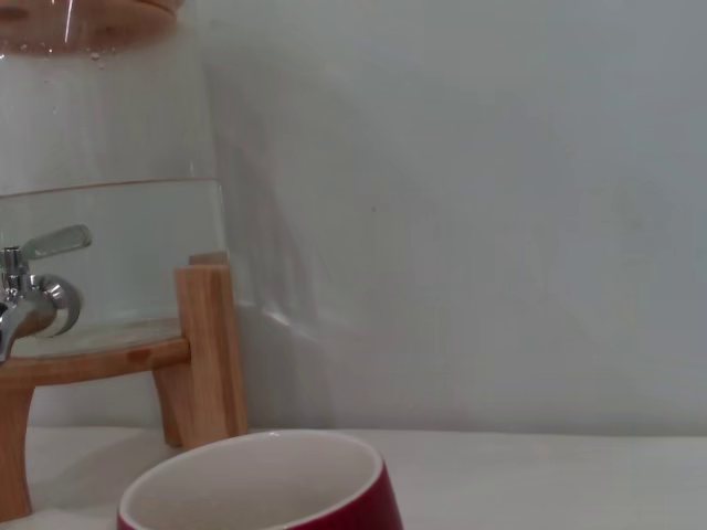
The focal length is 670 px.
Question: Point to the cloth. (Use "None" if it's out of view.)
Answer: None

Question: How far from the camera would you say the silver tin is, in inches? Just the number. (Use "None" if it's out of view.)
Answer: None

Question: What's the 3D distance the surface at (367, 91) to the surface at (644, 99), in inches? Just the number.
Answer: 7.0

Question: Is there a faucet in this image? Reply YES or NO.
Answer: YES

